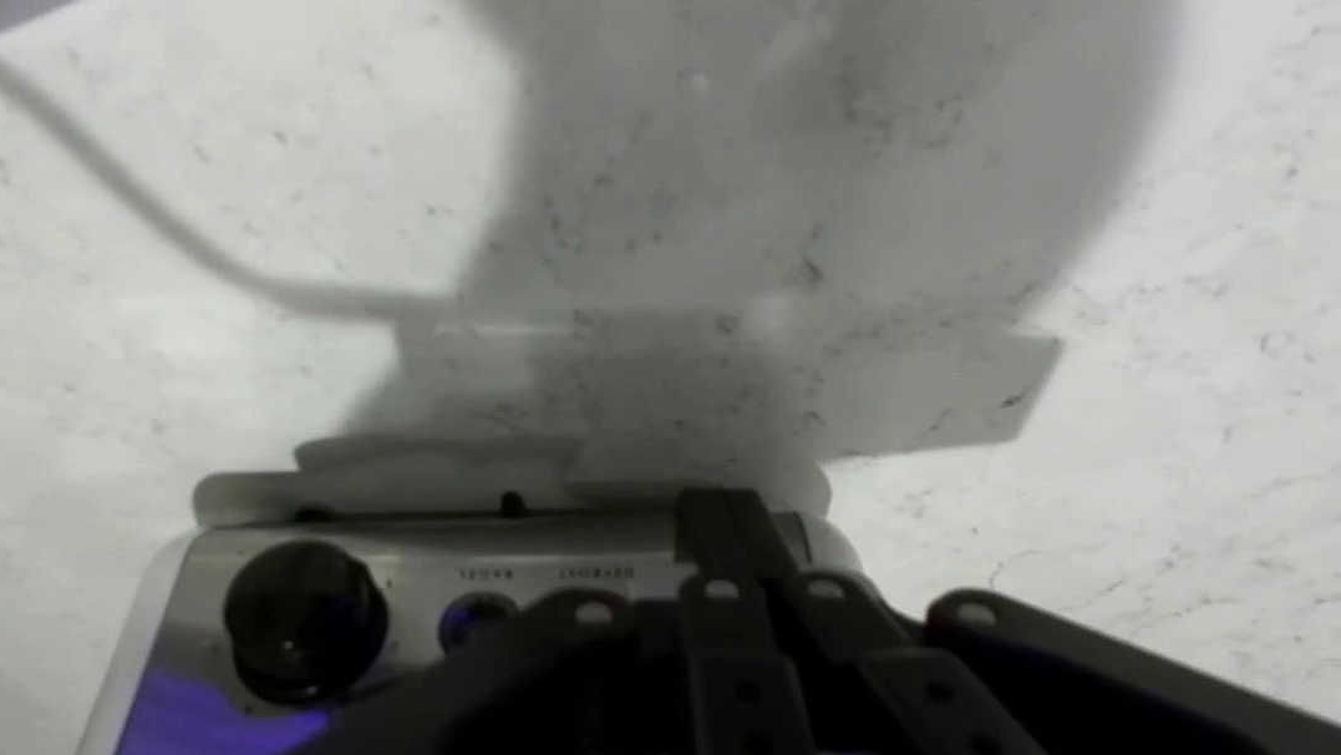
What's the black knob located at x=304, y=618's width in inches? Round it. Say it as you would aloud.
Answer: One inch.
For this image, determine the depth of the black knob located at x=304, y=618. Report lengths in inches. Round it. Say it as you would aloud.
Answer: Six inches.
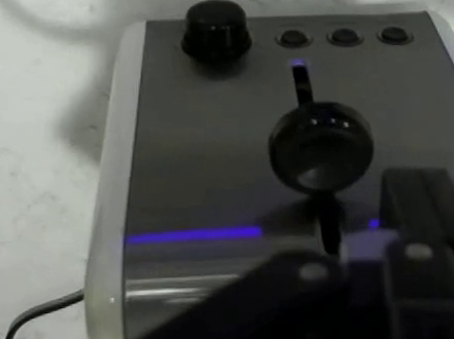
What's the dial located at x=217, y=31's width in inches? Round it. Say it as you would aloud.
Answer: One inch.
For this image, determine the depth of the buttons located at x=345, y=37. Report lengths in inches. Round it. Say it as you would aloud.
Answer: Thirteen inches.
